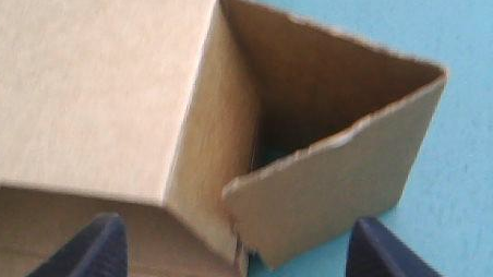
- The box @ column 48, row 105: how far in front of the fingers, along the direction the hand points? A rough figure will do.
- Approximately 5 inches.
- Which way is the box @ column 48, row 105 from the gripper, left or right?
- Left.
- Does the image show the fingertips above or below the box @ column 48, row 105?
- Below.
